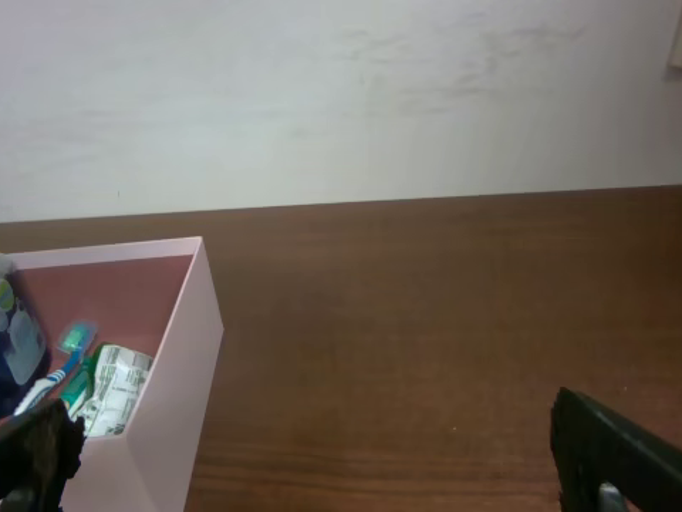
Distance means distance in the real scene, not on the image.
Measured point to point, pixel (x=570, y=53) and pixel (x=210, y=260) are 45.6 centimetres apart.
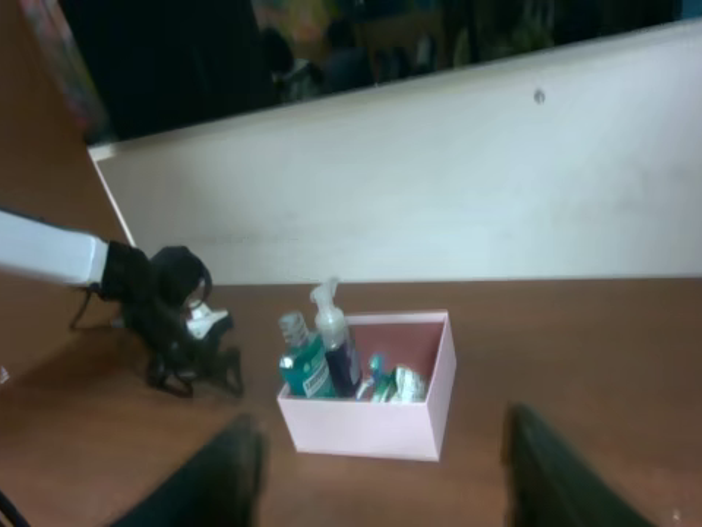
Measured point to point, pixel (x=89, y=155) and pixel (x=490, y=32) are 101.1 centimetres apart.
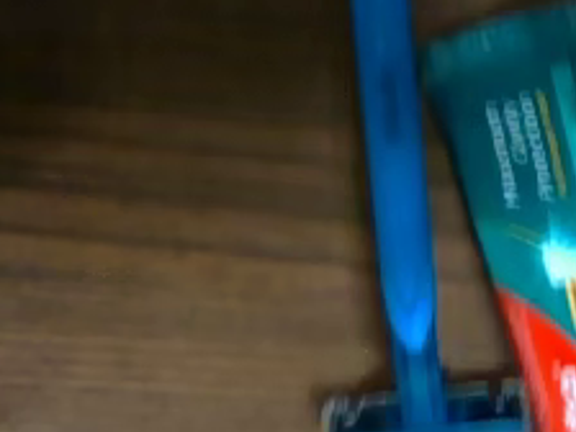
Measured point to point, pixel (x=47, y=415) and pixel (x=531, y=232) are 11.1 centimetres apart.
